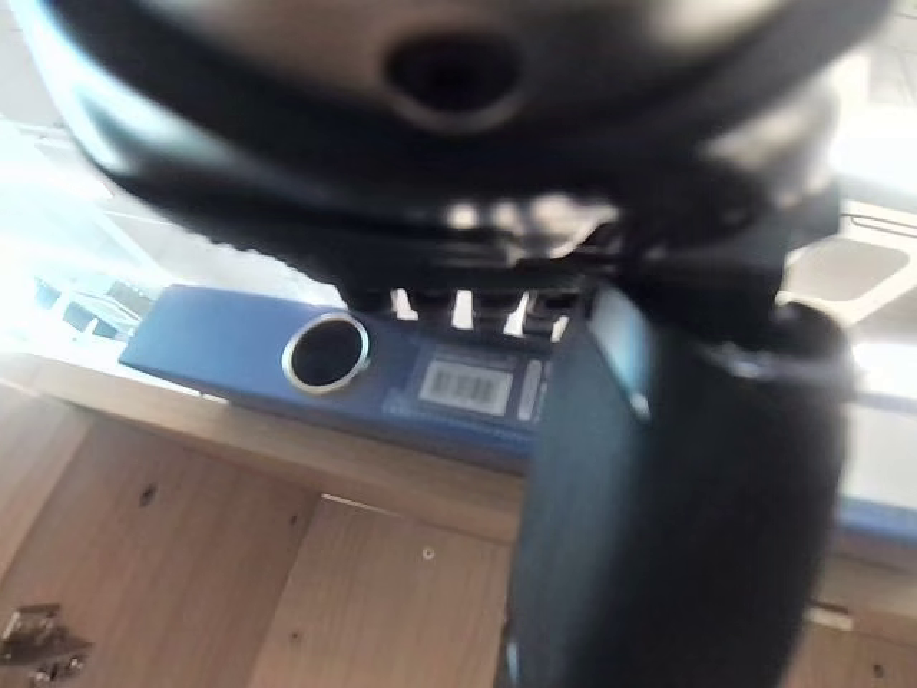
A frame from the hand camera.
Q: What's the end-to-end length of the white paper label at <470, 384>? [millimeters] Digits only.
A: 21
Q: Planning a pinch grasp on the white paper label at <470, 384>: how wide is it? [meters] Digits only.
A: 0.011
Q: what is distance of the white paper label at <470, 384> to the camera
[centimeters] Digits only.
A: 10.4
